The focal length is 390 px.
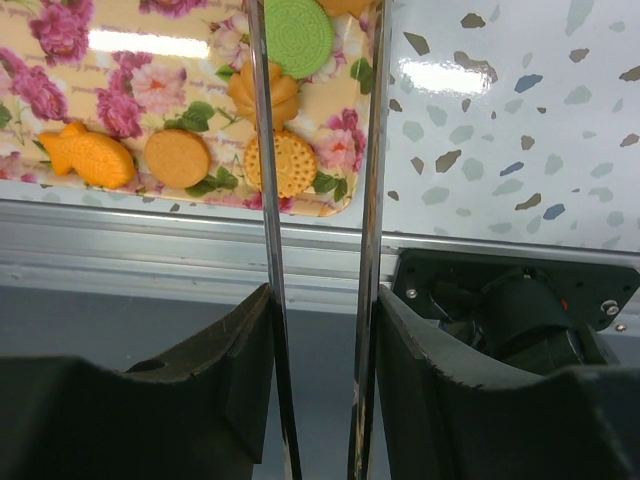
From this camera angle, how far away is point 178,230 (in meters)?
0.31

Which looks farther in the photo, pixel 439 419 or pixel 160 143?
pixel 160 143

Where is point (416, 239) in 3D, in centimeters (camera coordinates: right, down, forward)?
(7.0, -0.5, 31.2)

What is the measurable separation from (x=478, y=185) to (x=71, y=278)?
1.134 feet

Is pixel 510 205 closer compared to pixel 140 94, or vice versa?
pixel 140 94

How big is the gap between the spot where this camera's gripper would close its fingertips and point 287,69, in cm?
14.1

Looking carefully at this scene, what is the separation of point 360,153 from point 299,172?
4.3cm

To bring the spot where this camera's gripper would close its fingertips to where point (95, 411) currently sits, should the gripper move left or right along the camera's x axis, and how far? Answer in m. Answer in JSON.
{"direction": "left", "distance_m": 0.022}

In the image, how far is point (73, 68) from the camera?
0.23 m

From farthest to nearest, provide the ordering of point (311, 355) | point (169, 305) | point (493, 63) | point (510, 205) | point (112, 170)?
point (311, 355) > point (169, 305) > point (510, 205) > point (112, 170) > point (493, 63)

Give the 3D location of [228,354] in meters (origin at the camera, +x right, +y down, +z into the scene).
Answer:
(-0.021, 0.023, 0.082)

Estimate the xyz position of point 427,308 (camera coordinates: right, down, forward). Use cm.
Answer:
(8.7, 5.4, 34.3)

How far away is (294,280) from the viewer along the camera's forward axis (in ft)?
1.11

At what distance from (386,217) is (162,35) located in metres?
0.19

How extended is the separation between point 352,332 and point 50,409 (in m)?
0.35

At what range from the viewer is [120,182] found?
0.849 feet

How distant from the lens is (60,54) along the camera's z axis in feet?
0.75

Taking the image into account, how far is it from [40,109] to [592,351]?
380 millimetres

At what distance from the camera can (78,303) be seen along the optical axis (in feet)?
1.18

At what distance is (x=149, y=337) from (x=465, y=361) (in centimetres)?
37.4

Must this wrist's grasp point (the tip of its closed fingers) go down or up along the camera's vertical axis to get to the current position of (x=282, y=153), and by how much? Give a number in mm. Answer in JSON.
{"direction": "up", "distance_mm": 77}

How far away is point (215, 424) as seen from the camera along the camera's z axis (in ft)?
0.22

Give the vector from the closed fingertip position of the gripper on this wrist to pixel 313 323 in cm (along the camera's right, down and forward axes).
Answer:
(-1.2, 5.4, 21.9)

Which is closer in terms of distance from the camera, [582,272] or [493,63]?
[493,63]

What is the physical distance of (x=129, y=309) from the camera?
362 millimetres

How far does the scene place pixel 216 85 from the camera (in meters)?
0.24

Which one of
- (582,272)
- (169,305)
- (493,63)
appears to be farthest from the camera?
(169,305)
